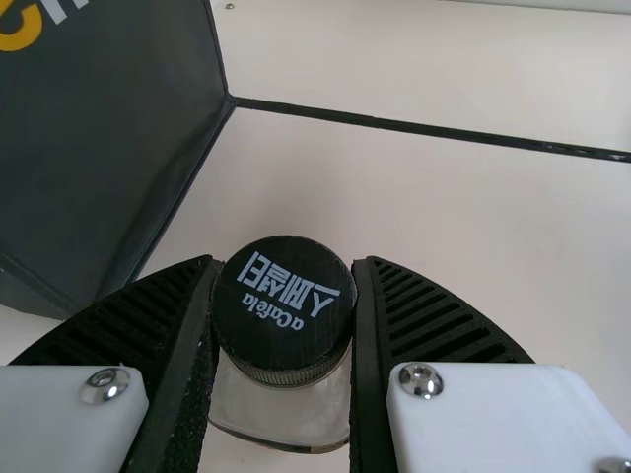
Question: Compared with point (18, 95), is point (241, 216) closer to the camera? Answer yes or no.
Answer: no

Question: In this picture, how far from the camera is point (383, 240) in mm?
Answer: 331 mm

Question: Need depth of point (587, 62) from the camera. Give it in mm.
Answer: 460 mm

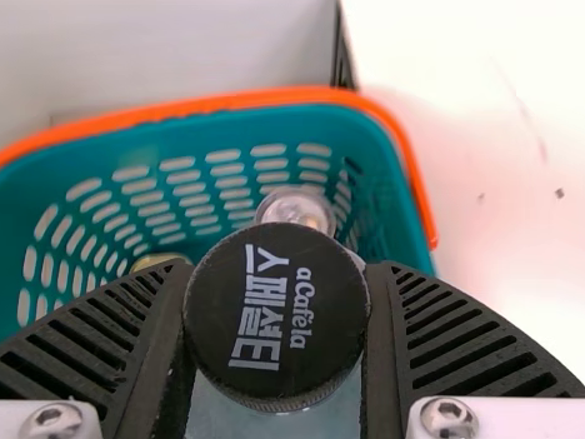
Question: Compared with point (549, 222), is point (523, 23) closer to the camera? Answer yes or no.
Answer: no

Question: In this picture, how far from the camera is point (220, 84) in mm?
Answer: 536 mm

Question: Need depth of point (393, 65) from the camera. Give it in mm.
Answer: 387 mm

